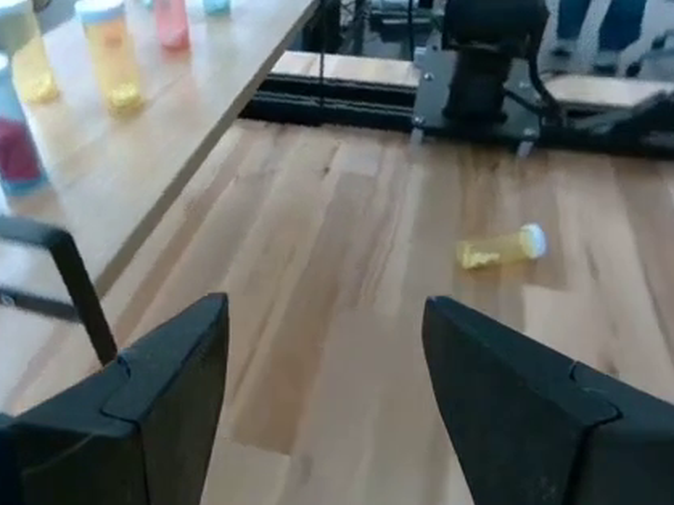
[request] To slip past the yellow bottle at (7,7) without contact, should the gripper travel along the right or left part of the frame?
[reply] Right
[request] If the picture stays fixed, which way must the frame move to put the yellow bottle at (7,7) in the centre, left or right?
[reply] Left
